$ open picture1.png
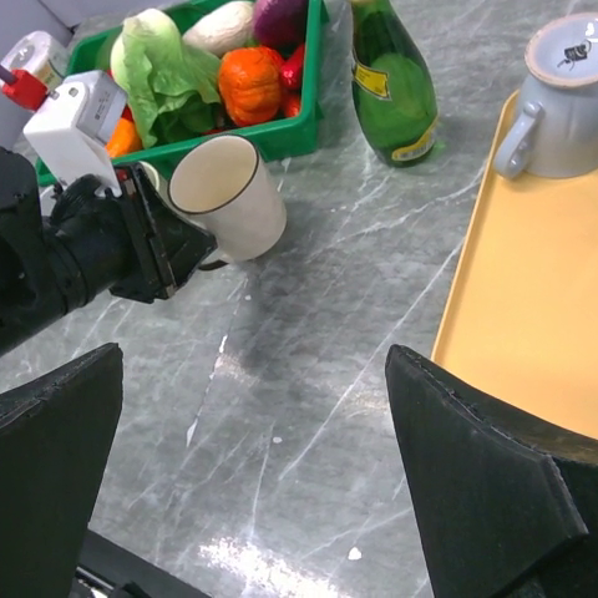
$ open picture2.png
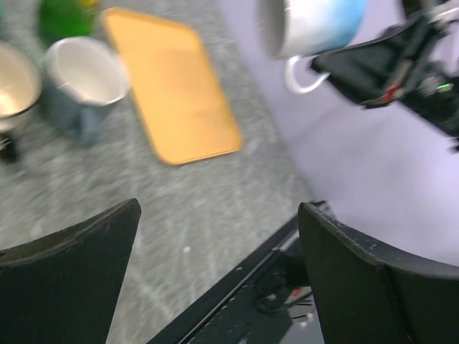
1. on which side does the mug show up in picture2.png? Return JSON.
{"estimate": "left"}
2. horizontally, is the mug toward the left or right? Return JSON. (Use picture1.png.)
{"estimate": "right"}
